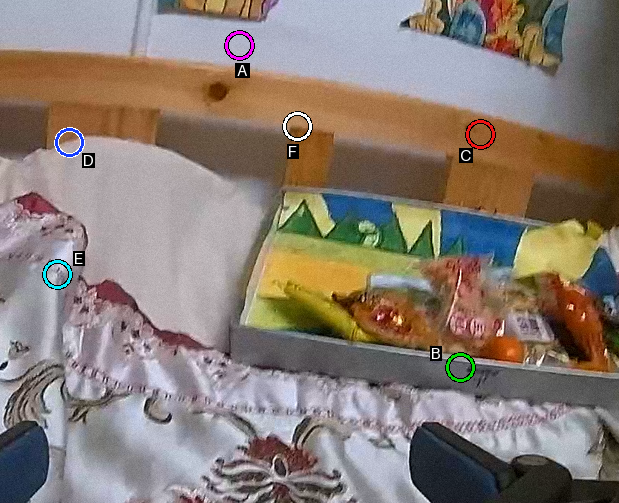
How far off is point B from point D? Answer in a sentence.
The vector from point D to point B has a length of 42.0 centimetres.
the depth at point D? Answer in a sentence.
The range from the camera to point D is 52.6 centimetres.
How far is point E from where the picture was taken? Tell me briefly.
Point E lies at roughly 34.5 centimetres from the camera.
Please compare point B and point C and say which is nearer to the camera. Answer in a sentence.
In the comparison between point B and point C, the closer to the camera is point B.
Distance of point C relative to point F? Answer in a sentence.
The vector from point F to point C has a length of 21.7 centimetres.
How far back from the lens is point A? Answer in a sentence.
Relative to the camera, point A sits at a depth of 62.9 centimetres.
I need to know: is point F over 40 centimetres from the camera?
Yes
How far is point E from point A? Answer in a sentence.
Point E and point A sit about 39.1 centimetres from each other.
